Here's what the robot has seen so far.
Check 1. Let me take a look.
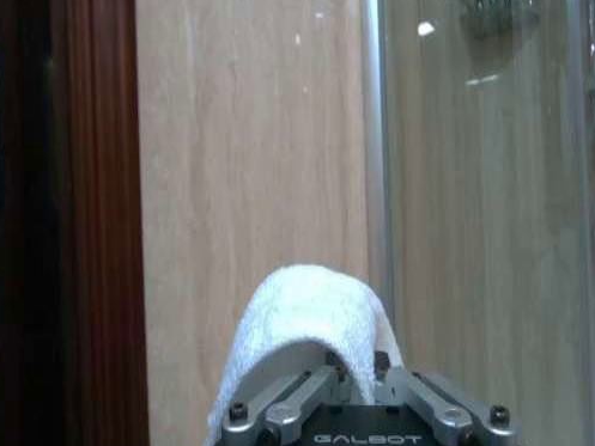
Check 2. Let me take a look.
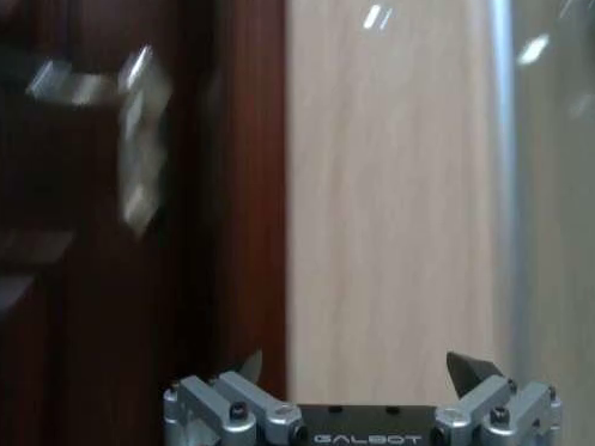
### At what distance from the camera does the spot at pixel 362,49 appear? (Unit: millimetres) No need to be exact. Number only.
532

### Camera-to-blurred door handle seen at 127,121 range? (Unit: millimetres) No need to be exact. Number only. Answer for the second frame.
443

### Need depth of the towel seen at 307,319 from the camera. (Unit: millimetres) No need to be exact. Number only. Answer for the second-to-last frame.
179

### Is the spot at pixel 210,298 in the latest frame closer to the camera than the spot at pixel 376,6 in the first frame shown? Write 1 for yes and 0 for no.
1

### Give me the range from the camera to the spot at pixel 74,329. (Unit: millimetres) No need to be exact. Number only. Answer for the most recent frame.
410

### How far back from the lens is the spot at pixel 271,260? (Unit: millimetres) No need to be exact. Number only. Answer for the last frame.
410

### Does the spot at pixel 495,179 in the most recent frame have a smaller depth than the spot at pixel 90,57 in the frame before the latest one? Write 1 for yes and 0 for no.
0

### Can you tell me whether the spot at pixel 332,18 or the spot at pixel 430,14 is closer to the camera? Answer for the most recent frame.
spot at pixel 332,18

